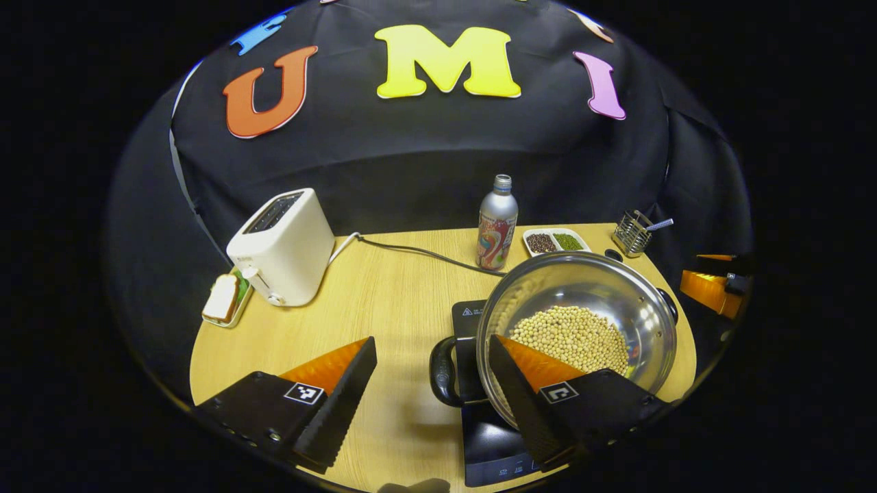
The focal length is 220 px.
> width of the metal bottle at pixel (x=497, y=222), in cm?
5.7 cm
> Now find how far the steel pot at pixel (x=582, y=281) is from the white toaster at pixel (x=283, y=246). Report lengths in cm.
42.1 cm
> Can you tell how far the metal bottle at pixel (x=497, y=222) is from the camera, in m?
0.309 m
